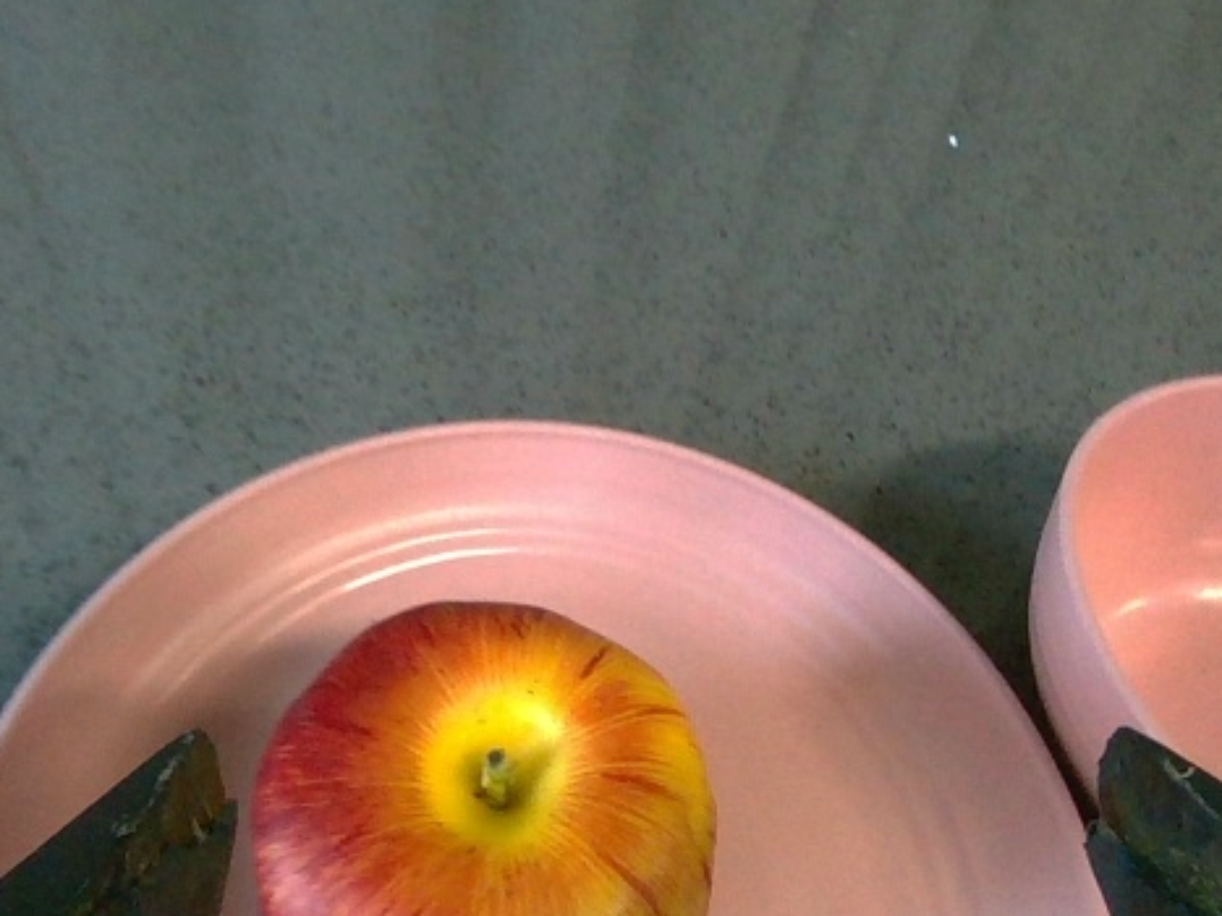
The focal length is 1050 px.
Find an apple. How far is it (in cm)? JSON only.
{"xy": [488, 851], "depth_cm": 13.4}
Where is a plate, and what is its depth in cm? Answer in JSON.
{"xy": [864, 802], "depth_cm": 21.0}
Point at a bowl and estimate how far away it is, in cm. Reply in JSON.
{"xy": [1220, 616], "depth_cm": 25.6}
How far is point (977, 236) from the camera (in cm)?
36.1
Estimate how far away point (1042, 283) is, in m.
0.347
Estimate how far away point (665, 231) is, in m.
0.342
